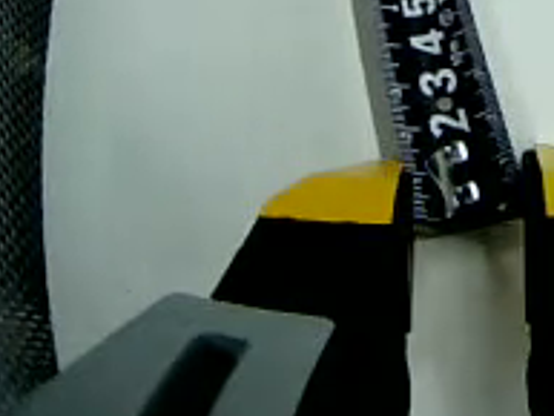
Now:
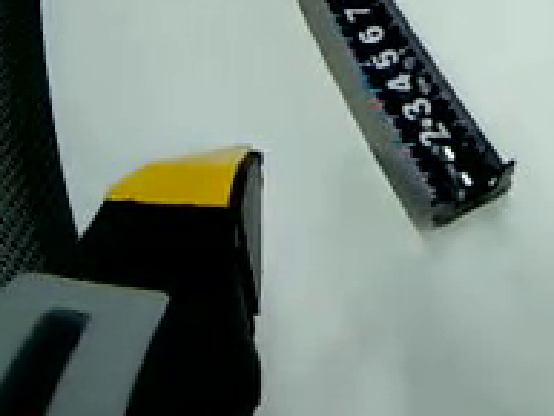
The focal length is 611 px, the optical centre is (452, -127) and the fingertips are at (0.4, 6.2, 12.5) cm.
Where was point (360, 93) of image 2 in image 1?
[374, 39]
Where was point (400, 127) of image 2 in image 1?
[408, 102]
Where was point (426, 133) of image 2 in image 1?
[440, 117]
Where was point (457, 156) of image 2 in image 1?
[471, 158]
